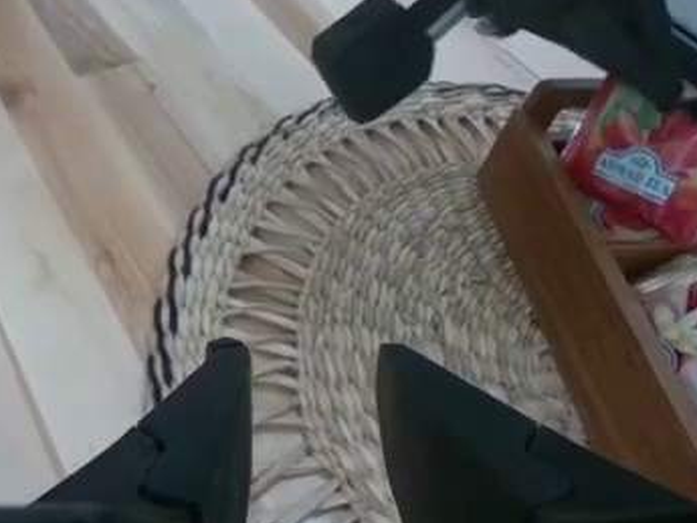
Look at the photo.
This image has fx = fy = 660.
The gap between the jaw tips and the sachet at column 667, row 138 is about 22.9cm.
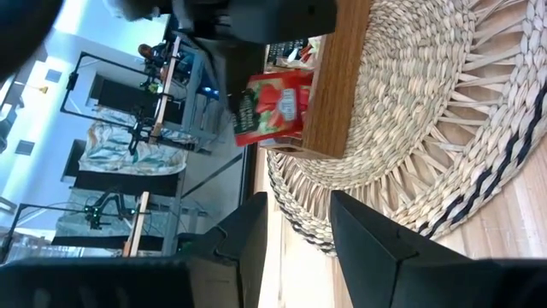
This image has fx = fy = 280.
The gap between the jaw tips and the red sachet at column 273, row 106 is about 17.8cm.
